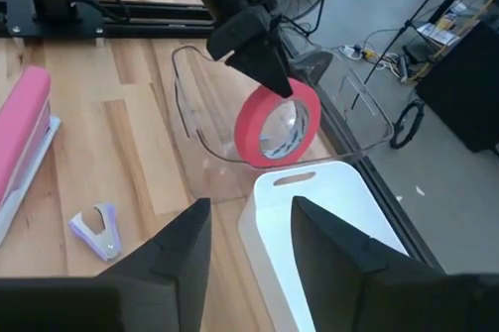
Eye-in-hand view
[request] how far till the fingertips are even with the lilac staple remover @ <105, 241>
A rough figure will do. Say it as you would aloud.
[reply] one hundred seventy millimetres
[request] Camera view: the lilac staple remover @ <105, 241> left or right of the gripper?
[reply] left
[request] In the camera on the hand, the lilac staple remover @ <105, 241> is how much up or down from the gripper center line? A rough figure will do. Say it as you would aloud.
[reply] one hundred thirty-four millimetres down
